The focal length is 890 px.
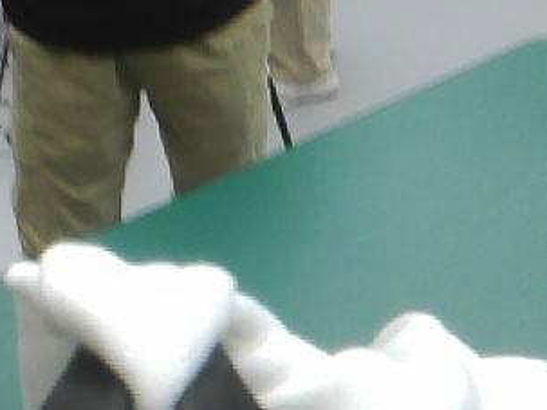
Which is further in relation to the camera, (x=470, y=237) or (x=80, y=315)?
(x=470, y=237)

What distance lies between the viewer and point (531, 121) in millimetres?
955

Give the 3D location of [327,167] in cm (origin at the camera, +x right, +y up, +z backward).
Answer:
(5.4, 3.9, -91.5)

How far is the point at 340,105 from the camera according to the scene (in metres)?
2.44

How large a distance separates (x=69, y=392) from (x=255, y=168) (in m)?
0.83

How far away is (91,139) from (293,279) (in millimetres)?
481

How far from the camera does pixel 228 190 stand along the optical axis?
35.27 inches

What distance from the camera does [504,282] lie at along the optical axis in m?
0.79

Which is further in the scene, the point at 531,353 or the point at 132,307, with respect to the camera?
the point at 531,353

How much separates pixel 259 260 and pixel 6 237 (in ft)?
4.27

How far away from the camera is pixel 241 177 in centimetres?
90.9

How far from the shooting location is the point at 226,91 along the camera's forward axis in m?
1.17

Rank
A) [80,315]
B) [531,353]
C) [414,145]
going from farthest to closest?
1. [414,145]
2. [531,353]
3. [80,315]

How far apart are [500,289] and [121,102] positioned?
1.914 ft

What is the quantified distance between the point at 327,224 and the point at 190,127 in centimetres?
40.6

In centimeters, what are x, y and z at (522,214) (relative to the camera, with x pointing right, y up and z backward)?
(22.2, -0.6, -85.4)

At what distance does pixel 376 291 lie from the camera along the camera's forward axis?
31.03 inches

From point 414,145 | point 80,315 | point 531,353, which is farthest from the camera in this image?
point 414,145

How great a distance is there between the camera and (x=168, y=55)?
3.640 feet

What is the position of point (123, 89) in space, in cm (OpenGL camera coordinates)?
(-19.8, 15.3, -116.5)

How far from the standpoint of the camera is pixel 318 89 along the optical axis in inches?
92.18

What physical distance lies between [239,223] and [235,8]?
37.3 centimetres

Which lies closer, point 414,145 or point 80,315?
point 80,315
